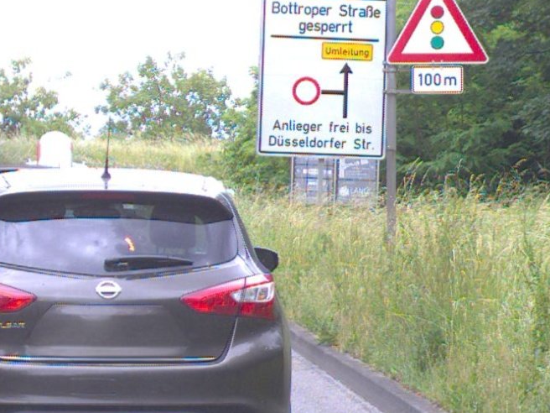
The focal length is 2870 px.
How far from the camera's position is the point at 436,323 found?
18.5 meters

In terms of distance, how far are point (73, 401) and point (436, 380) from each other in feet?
18.0

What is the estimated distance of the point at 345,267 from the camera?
25.8m

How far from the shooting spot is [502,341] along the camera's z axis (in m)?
16.0

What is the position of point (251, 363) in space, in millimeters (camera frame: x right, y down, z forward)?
(-110, 708, 13073)

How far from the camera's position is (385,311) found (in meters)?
21.7

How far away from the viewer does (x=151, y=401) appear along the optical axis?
12.9 m

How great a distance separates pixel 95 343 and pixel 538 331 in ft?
11.8

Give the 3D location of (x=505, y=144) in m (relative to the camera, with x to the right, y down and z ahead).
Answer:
(3.76, -1.00, 46.70)

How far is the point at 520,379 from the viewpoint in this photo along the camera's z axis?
15.8 metres

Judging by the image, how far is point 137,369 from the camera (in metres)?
12.9

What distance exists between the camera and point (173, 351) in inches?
512

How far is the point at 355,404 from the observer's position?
18980 mm

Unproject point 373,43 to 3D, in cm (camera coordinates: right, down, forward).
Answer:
(122, -201, 3549)
